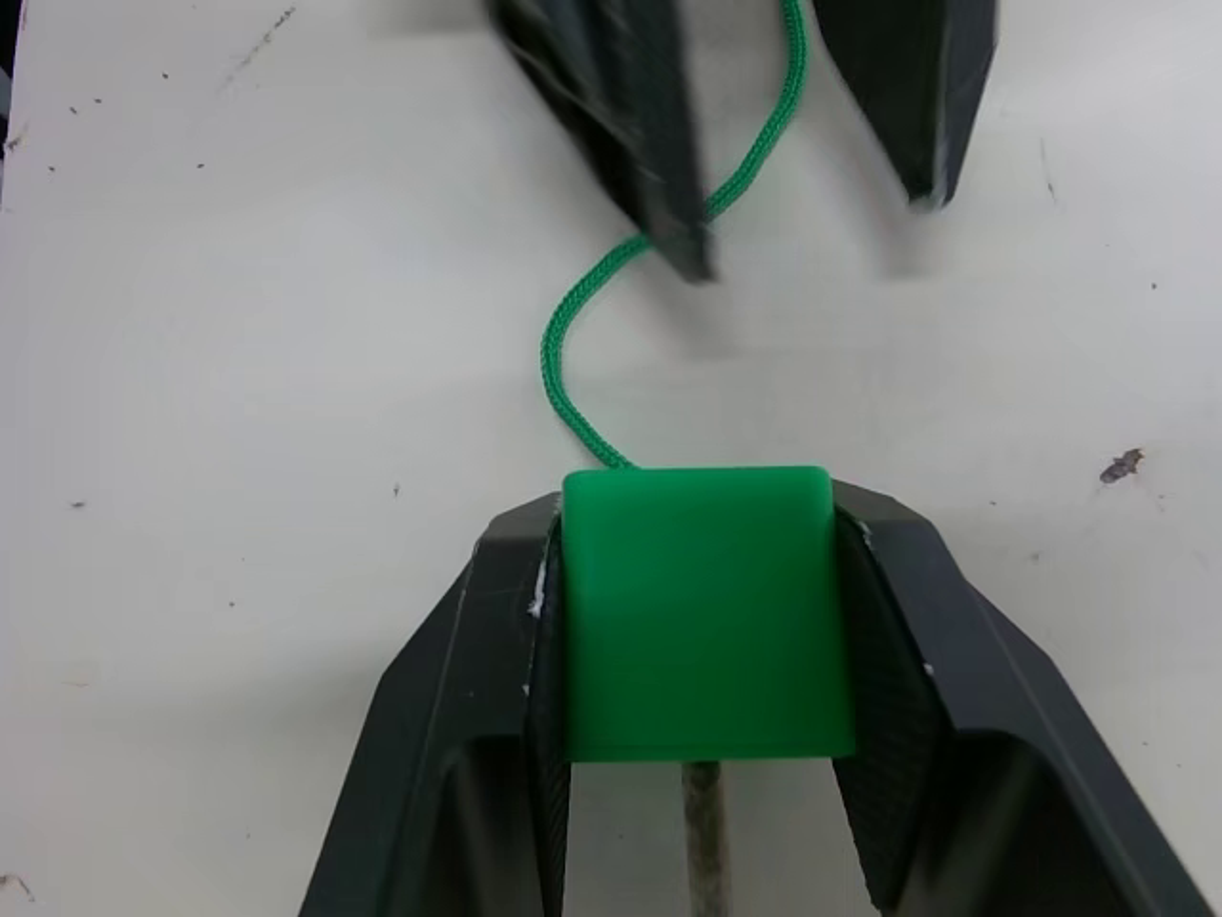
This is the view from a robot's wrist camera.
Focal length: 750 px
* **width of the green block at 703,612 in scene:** 2.8 cm
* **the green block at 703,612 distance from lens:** 7.7 cm
